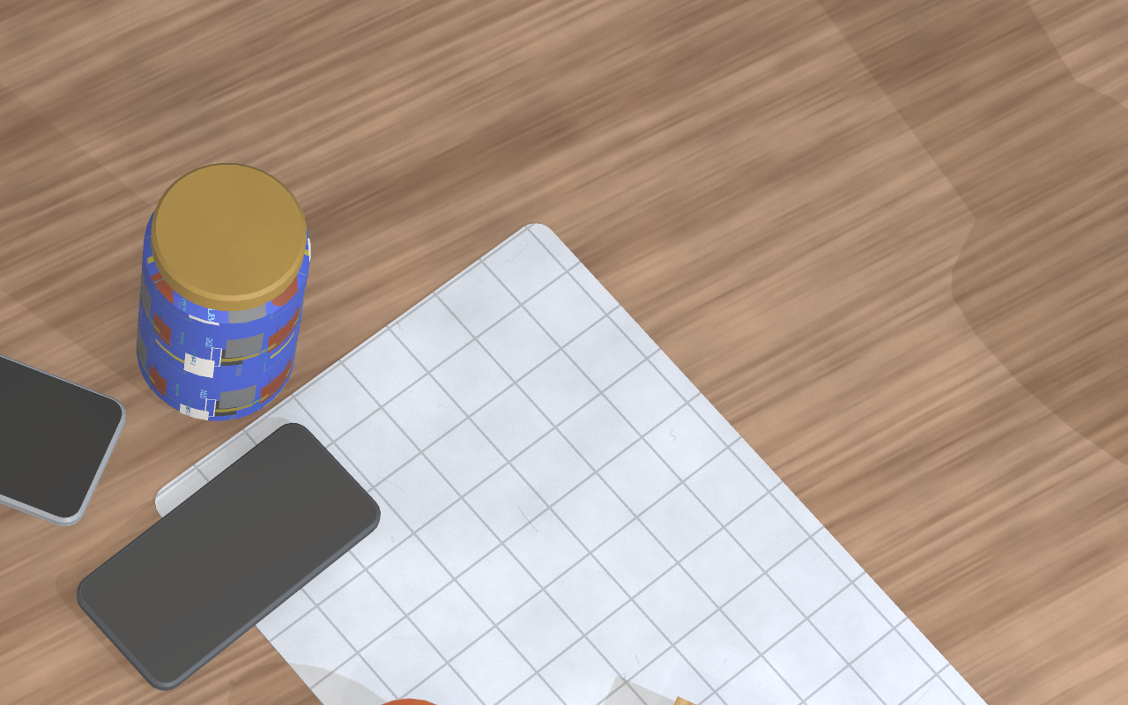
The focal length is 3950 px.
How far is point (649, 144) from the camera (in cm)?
210.7
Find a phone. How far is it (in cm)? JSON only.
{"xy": [227, 556], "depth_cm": 196.6}
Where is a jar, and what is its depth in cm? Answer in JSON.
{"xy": [222, 292], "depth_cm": 188.2}
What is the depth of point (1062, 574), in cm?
203.0
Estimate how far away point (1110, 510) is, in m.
2.049
